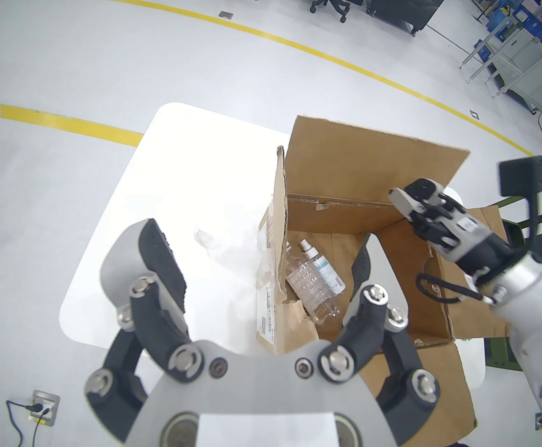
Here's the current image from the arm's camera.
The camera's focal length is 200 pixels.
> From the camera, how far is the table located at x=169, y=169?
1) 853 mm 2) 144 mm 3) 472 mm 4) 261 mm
3)
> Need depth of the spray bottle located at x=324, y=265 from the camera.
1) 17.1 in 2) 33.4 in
1)
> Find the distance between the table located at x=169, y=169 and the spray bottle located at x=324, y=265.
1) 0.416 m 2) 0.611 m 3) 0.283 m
1)
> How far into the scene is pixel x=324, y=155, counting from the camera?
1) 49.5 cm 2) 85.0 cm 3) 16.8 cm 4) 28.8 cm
4)
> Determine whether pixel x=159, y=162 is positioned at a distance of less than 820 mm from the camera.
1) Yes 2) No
1)
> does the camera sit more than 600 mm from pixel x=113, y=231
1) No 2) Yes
1)
